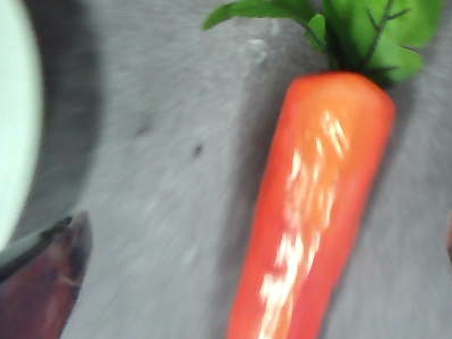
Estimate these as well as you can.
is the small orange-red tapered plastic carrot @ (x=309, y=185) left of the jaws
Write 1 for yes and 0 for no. 0
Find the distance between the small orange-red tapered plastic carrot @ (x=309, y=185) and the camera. 161 millimeters
